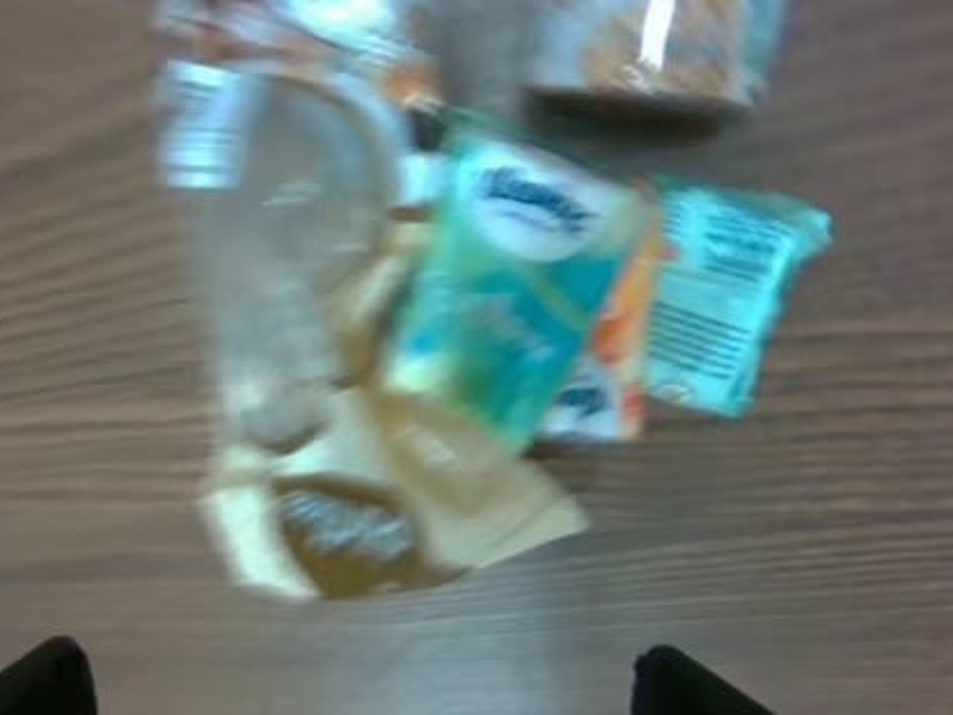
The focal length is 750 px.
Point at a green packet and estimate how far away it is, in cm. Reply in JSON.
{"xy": [741, 237], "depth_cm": 21.9}
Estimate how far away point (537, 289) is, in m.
0.186
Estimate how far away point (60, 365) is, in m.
0.304
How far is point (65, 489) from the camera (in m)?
0.323
